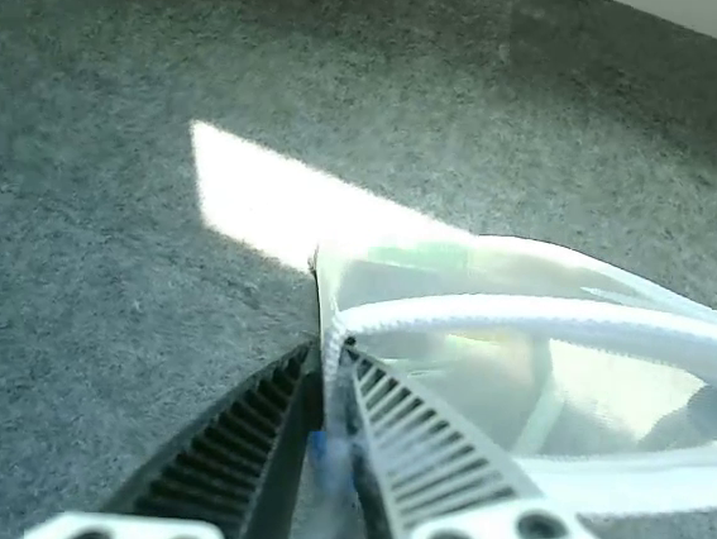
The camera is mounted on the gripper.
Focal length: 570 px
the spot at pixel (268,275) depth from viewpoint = 30.9cm
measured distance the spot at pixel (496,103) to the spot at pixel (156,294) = 23.4cm
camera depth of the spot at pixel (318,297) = 30.7cm
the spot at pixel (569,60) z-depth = 37.7cm
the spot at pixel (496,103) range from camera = 36.1cm
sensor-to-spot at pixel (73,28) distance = 35.5cm
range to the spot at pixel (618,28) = 38.9cm
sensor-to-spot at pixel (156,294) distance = 30.0cm
